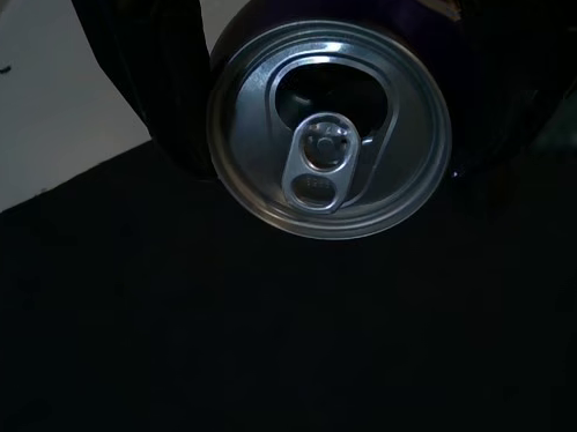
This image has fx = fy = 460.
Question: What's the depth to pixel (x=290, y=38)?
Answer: Roughly 3.0 in.

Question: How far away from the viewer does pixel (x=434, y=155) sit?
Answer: The camera is 3.5 in from pixel (x=434, y=155).

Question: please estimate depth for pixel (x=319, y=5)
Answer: Estimated at 3.1 in.

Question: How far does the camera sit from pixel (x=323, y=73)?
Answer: Maybe 3.2 in.

